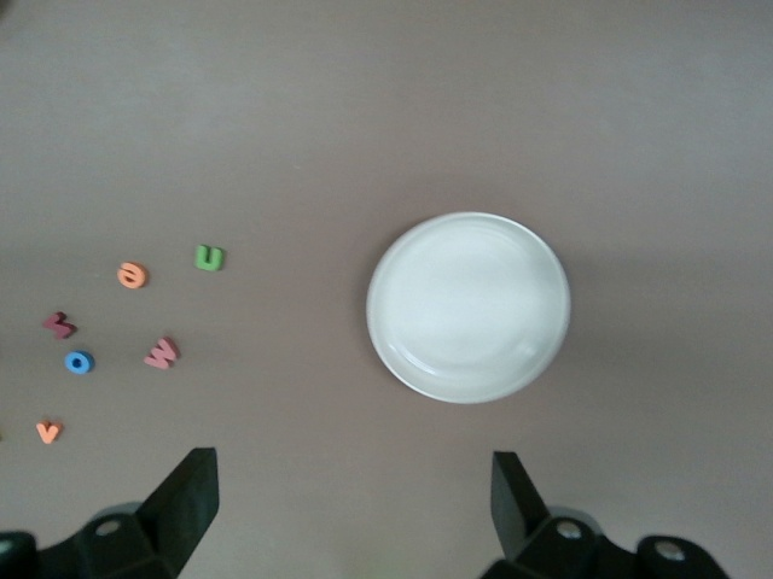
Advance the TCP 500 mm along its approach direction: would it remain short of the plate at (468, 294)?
No.

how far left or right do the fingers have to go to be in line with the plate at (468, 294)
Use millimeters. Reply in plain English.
The sideways correction needed to align the end effector with the plate at (468, 294) is 94 mm right.

